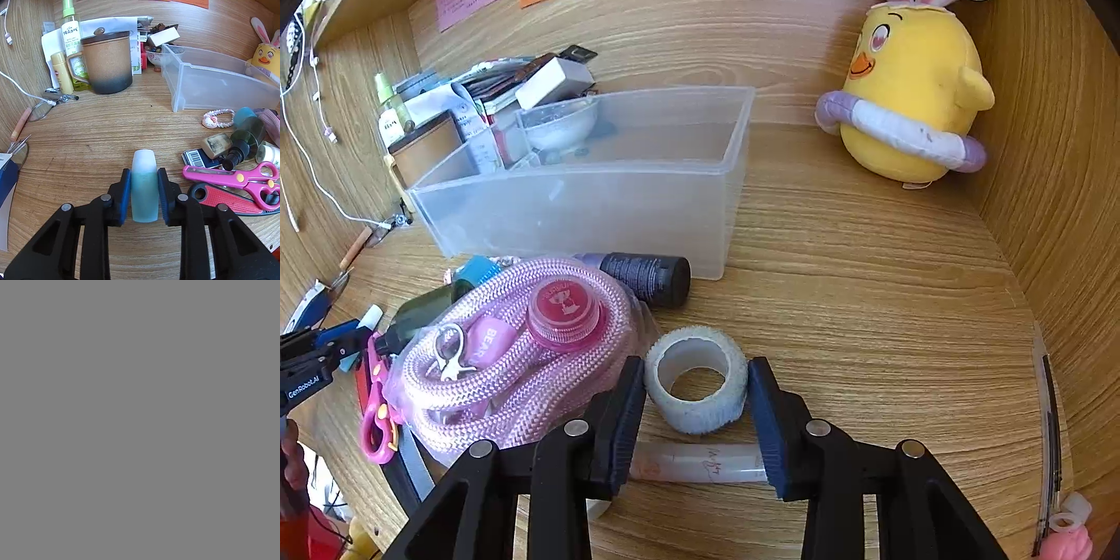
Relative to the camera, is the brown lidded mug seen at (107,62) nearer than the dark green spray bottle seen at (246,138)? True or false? False
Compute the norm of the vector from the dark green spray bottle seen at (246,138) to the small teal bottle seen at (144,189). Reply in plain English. I'd say 12.0 cm.
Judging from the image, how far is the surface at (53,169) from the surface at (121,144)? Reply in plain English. Around 9.5 cm.
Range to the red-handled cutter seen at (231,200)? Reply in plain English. Roughly 8.9 cm.
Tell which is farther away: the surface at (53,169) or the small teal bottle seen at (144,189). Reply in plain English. The surface at (53,169), it's more distant.
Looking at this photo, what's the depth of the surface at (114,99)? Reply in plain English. About 22.5 cm.
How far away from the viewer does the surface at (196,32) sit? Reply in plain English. The depth is 27.9 cm.
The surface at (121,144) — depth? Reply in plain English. Close to 15.9 cm.
